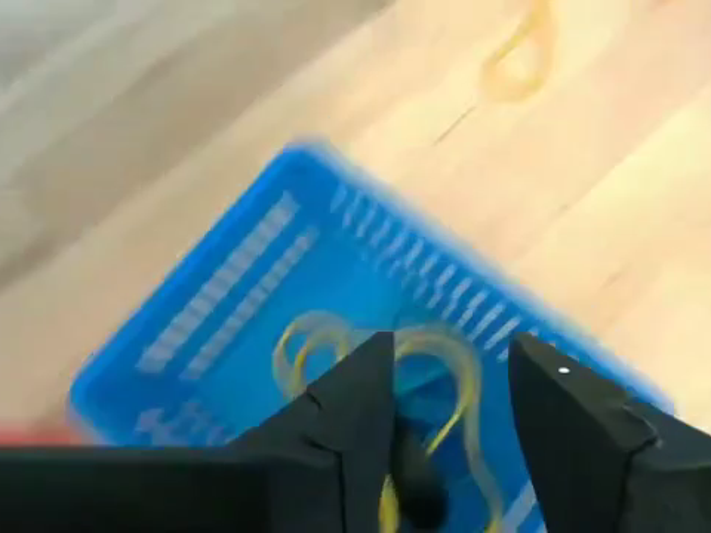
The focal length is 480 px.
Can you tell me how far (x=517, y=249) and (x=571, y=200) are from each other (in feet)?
0.114

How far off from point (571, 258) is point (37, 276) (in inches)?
9.43

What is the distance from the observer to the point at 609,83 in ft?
0.732

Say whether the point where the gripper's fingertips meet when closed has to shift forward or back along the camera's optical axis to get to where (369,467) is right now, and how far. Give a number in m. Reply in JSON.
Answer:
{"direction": "back", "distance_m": 0.034}

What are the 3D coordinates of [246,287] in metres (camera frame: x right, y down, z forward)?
(-0.043, 0.009, 0.197)

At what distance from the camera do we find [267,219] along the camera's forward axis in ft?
0.590

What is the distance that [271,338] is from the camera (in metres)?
0.207

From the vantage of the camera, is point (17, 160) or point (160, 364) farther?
point (17, 160)

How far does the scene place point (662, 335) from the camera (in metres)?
0.191

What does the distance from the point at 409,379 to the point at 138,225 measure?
0.467ft

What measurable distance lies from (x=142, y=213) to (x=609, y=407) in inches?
8.60

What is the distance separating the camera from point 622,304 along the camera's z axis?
0.645 feet

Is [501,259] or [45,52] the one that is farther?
[45,52]

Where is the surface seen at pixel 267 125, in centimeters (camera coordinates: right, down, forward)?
(-4.2, -6.8, 23.7)

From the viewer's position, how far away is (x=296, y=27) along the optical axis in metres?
0.250

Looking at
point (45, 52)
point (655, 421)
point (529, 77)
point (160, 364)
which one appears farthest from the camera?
point (45, 52)

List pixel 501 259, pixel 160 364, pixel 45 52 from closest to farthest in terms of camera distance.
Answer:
pixel 160 364 < pixel 501 259 < pixel 45 52

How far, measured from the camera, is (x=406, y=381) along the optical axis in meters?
0.197

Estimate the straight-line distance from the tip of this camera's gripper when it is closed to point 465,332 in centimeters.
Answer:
9.0

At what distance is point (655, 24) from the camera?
229mm

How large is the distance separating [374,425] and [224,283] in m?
0.121

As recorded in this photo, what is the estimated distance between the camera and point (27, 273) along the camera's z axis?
0.231 m

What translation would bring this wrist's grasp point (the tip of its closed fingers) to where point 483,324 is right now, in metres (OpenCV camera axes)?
(0.027, 0.002, 0.069)

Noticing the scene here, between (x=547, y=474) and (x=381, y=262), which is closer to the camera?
(x=547, y=474)

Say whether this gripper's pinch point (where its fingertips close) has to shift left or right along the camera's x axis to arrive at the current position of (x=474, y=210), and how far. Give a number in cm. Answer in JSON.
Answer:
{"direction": "right", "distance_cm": 3.3}

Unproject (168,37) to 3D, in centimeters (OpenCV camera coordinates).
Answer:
(-9.5, -11.7, 25.6)

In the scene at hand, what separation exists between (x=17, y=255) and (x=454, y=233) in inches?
7.84
